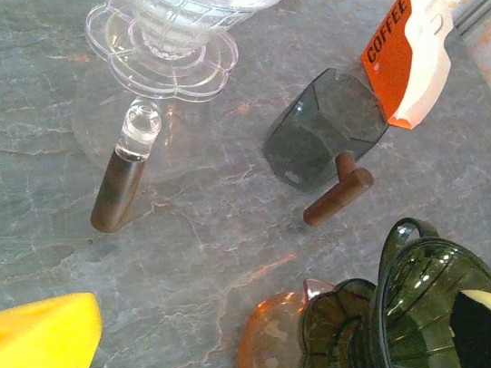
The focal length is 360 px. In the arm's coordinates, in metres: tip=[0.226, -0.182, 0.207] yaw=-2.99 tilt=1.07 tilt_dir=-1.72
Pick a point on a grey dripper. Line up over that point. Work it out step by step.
Grey dripper: pixel (324, 129)
Spot straight below the gripper: (141, 361)
Error right in the image ≈ 0.106 m
Error up in the image ≈ 0.177 m
Image right, in the arm's axes = (cos(yaw), sin(yaw)) = (cos(-2.99), sin(-2.99)) = (-0.989, -0.151)
Image up, in the arm's axes = (-sin(yaw), cos(yaw)) = (0.151, -0.989)
Move = error right · image right + error up · image up = 0.106 · (-0.989, -0.151) + 0.177 · (0.151, -0.989) = (-0.078, -0.191) m
New position = tip + move = (0.226, -0.182) + (-0.078, -0.191) = (0.148, -0.373) m
Distance to move = √((-0.078)² + (-0.191)²) = 0.206 m
Lined up before moving (within 0.02 m)? 0.206 ≥ 0.02, so no
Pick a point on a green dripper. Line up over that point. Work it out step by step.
Green dripper: pixel (419, 296)
Spot straight below the gripper: (141, 361)
Error right in the image ≈ 0.129 m
Error up in the image ≈ 0.030 m
Image right, in the arm's axes = (cos(yaw), sin(yaw)) = (cos(-2.99), sin(-2.99)) = (-0.989, -0.151)
Image up, in the arm's axes = (-sin(yaw), cos(yaw)) = (0.151, -0.989)
Move = error right · image right + error up · image up = 0.129 · (-0.989, -0.151) + 0.030 · (0.151, -0.989) = (-0.123, -0.049) m
New position = tip + move = (0.226, -0.182) + (-0.123, -0.049) = (0.103, -0.231) m
Distance to move = √((-0.123)² + (-0.049)²) = 0.132 m
Lined up before moving (within 0.02 m)? 0.132 ≥ 0.02, so no
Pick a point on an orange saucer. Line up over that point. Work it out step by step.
Orange saucer: pixel (260, 327)
Spot straight below the gripper: (141, 361)
Error right in the image ≈ 0.086 m
Error up in the image ≈ 0.027 m
Image right, in the arm's axes = (cos(yaw), sin(yaw)) = (cos(-2.99), sin(-2.99)) = (-0.989, -0.151)
Image up, in the arm's axes = (-sin(yaw), cos(yaw)) = (0.151, -0.989)
Move = error right · image right + error up · image up = 0.086 · (-0.989, -0.151) + 0.027 · (0.151, -0.989) = (-0.081, -0.040) m
New position = tip + move = (0.226, -0.182) + (-0.081, -0.040) = (0.145, -0.222) m
Distance to move = √((-0.081)² + (-0.040)²) = 0.090 m
Lined up before moving (within 0.02 m)? 0.090 ≥ 0.02, so no
